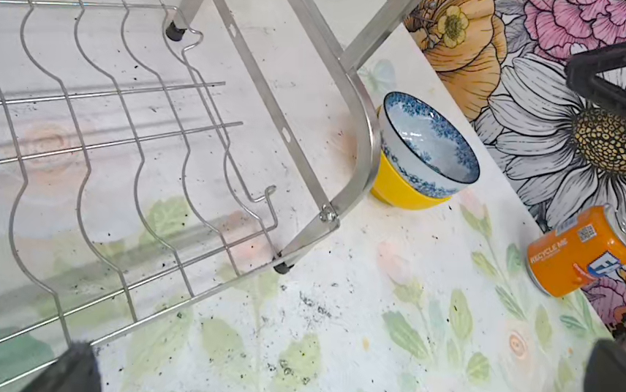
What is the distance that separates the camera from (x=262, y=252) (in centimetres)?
41.2

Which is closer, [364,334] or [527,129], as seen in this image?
[364,334]

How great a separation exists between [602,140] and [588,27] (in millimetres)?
151

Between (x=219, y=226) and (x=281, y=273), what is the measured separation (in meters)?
0.061

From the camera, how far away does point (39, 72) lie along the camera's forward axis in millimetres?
371

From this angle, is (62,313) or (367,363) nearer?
(62,313)

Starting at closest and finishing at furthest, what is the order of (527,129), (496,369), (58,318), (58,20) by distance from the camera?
(58,318) < (58,20) < (496,369) < (527,129)

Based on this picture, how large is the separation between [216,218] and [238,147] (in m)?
0.073

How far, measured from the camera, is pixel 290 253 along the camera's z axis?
0.396 m

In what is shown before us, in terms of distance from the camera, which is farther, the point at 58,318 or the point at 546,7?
the point at 546,7

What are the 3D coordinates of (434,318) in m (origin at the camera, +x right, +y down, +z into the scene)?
(0.117, 0.104, 0.491)

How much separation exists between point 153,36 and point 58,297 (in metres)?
0.234

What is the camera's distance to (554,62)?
0.687 meters

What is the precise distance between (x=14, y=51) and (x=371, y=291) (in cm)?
33.9

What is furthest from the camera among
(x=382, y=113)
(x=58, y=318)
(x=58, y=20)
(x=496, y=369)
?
(x=496, y=369)

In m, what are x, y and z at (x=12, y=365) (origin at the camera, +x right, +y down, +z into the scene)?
(-0.157, 0.079, 0.293)

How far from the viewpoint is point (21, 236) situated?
0.320 meters

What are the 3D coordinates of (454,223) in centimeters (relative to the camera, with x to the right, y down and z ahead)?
(16.6, 2.6, 58.1)

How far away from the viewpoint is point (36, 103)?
1.179ft

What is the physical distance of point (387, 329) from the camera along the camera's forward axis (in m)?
0.451

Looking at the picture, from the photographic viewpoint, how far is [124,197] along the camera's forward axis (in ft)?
1.205

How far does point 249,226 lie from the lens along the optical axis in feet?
1.371

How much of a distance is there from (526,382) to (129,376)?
1.265 ft
